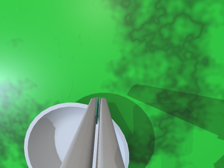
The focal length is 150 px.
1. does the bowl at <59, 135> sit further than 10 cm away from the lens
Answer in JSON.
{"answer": true}
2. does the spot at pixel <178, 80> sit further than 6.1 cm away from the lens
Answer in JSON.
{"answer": true}
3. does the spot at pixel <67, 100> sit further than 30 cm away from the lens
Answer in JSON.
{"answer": false}
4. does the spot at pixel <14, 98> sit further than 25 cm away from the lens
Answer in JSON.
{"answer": false}
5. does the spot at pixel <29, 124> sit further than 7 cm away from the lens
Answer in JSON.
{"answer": true}
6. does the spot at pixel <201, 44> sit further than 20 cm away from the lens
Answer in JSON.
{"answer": false}
